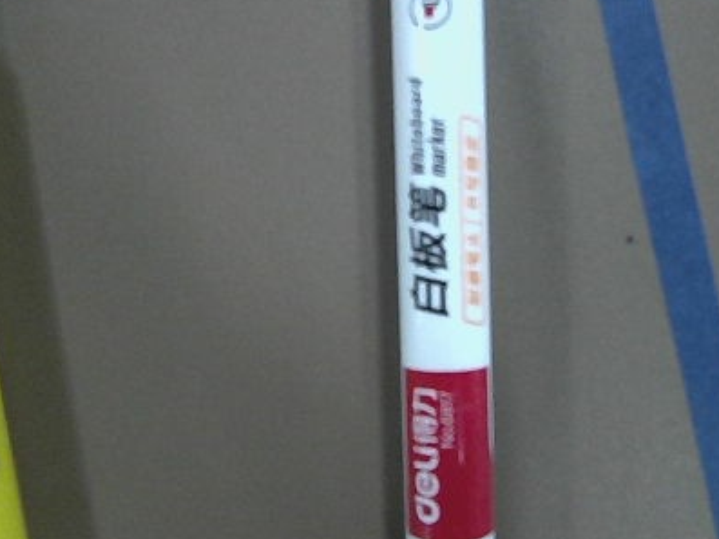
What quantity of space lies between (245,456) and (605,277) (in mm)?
74

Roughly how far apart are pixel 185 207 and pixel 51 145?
0.086 feet

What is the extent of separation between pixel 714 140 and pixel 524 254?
0.041 meters

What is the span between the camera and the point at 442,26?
5.09 inches

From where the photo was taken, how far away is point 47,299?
0.155m

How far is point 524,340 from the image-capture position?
155 mm

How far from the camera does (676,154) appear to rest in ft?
0.501

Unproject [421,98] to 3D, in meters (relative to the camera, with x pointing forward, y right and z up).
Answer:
(0.131, 0.010, 0.027)

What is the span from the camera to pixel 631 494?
0.158 m

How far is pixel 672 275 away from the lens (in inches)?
6.08

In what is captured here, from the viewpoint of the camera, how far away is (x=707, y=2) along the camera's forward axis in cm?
15.1

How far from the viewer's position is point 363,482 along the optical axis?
0.516 feet

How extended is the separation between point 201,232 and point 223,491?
47 mm

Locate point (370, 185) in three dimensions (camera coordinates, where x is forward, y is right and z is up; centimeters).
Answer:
(15.3, 0.2, 1.5)

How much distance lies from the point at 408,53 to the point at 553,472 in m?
0.082

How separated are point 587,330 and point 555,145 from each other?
0.114 feet

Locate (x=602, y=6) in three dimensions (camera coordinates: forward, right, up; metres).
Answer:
(0.151, 0.045, 0.048)

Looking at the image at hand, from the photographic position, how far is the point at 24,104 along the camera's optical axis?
5.98 inches
